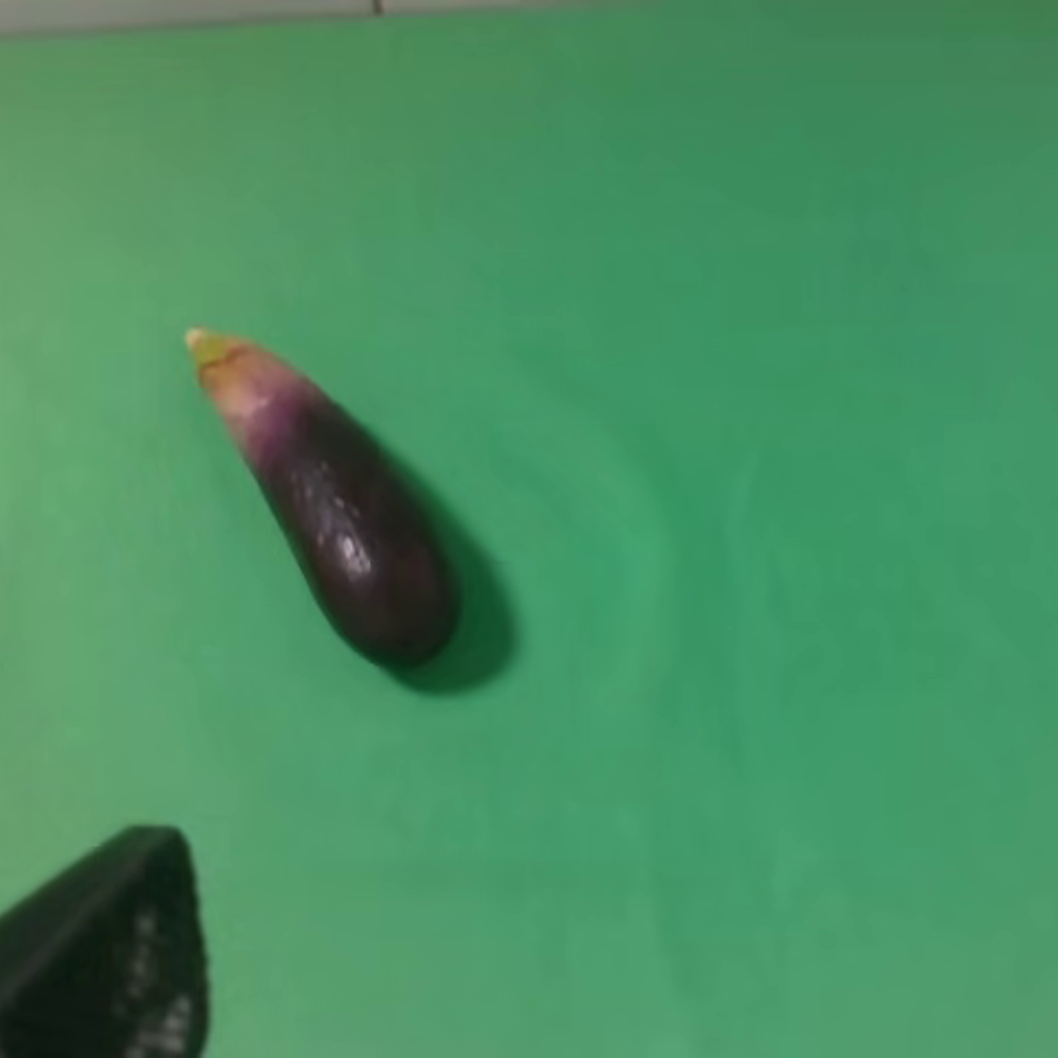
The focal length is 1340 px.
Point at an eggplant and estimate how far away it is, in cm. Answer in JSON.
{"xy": [364, 541], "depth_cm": 40.7}
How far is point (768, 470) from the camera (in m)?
0.481
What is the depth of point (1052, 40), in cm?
61.9
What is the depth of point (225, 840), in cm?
40.3
